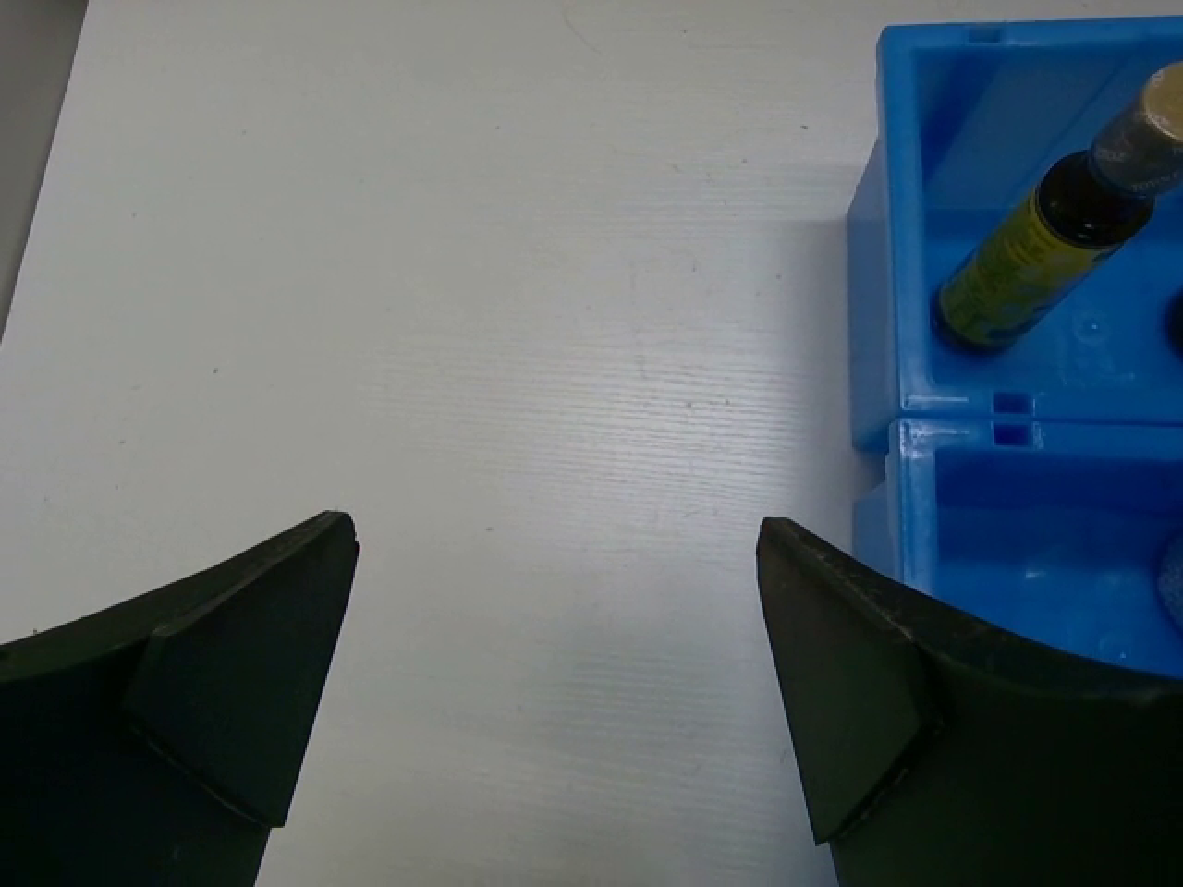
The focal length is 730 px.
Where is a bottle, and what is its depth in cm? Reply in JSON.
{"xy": [1091, 204], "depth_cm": 23.9}
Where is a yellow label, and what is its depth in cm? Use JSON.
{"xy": [1024, 268], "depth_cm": 27.5}
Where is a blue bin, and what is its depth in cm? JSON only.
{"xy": [984, 102], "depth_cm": 28.9}
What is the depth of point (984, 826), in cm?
6.7
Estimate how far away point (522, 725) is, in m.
0.340
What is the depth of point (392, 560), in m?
0.364
